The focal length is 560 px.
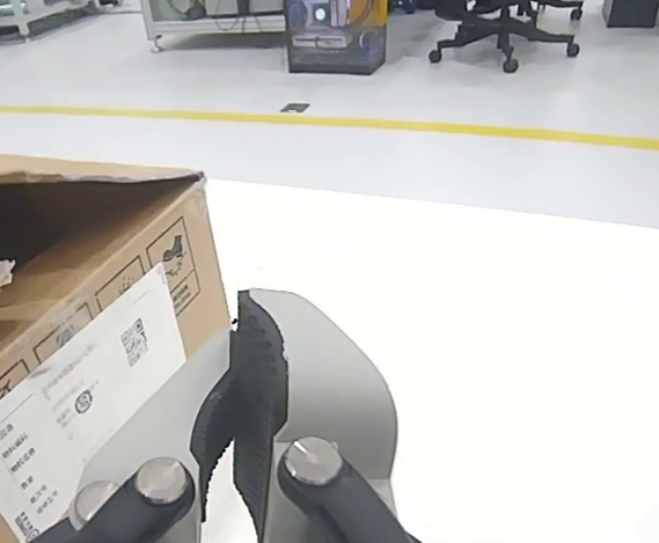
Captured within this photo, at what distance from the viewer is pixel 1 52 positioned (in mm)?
4317

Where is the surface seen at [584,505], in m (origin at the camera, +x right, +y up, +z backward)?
(0.140, -0.130, -0.313)

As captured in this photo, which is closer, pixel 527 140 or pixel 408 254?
pixel 408 254

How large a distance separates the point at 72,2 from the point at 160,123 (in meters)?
3.32

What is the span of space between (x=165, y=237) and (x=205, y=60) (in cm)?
350.4

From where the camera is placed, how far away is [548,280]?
0.48 metres

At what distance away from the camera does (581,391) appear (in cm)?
38.1

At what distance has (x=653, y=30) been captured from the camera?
10.863 ft

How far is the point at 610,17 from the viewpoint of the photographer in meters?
3.41

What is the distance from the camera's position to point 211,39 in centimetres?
387.7

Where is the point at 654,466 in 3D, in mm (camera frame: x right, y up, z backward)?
(187, -113, -334)

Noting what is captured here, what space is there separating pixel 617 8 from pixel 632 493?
3.70 metres

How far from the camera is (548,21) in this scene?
3.55 metres

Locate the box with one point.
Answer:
(79, 394)

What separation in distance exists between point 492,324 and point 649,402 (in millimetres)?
114

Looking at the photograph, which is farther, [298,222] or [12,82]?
[12,82]

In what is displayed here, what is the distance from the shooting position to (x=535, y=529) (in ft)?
0.99

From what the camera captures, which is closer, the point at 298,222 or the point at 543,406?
the point at 543,406
